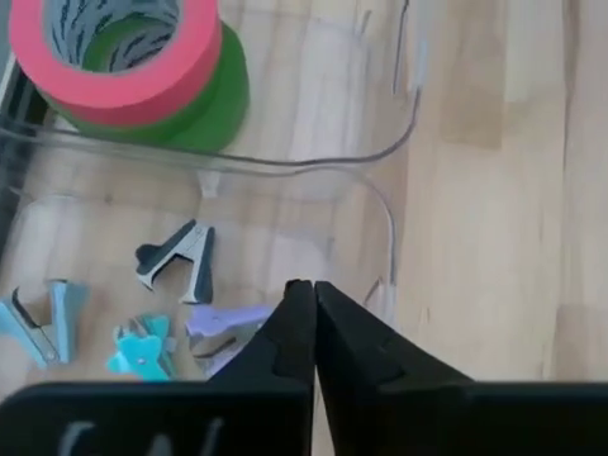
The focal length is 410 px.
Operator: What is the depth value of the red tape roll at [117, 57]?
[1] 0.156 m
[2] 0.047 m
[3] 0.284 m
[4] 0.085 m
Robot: [3]
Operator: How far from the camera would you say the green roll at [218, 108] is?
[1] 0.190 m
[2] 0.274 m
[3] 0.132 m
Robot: [2]
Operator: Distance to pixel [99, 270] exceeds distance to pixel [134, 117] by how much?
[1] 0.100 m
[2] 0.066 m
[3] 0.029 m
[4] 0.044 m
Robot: [4]
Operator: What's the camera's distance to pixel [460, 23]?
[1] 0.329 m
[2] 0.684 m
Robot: [1]
